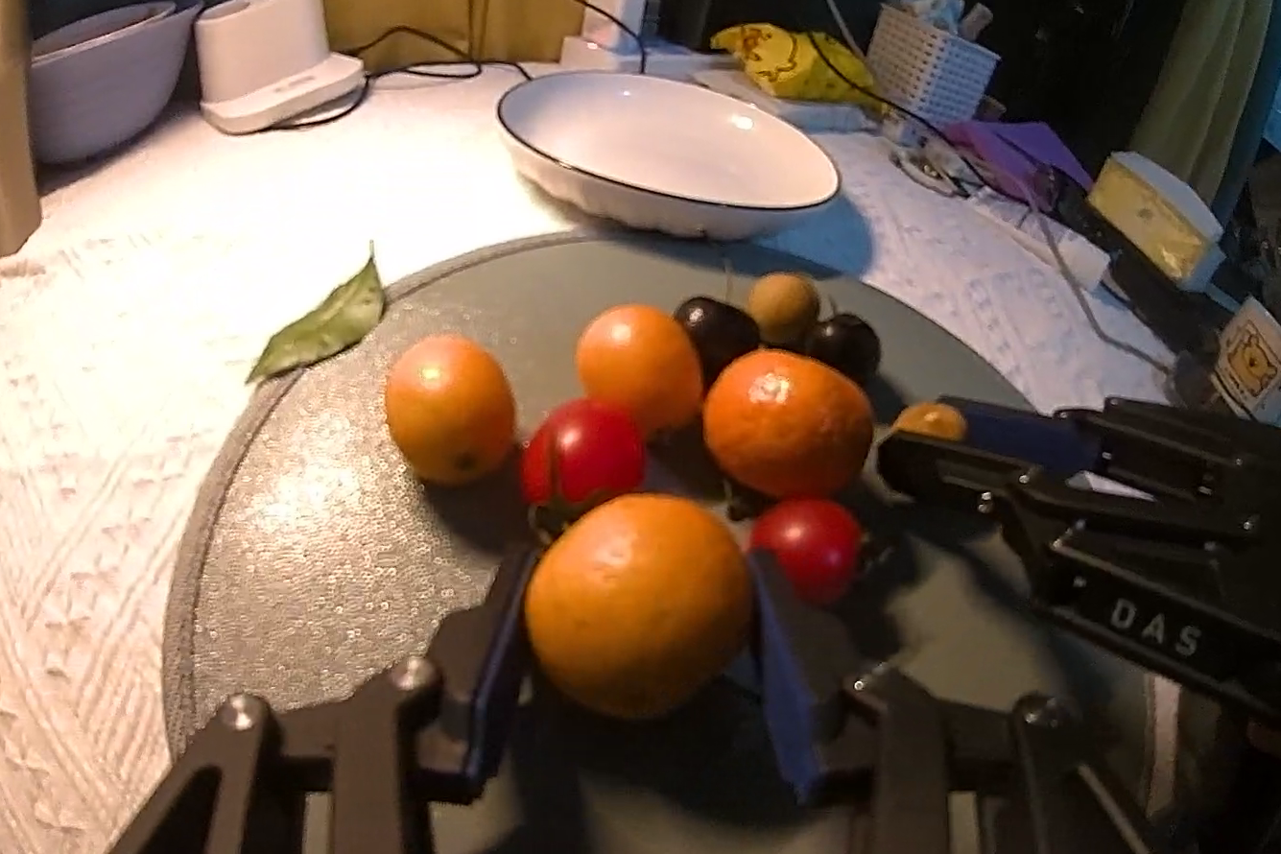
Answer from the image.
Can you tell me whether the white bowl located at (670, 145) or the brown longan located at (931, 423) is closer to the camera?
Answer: The brown longan is nearer.
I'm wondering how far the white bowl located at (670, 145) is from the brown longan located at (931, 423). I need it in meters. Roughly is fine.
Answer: Somewhere around 0.23 m.
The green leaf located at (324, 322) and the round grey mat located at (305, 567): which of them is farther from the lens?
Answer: It's the green leaf.
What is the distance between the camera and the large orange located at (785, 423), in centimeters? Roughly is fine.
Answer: Approximately 13 cm.
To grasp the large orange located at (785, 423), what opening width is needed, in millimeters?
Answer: Somewhere near 44 mm.
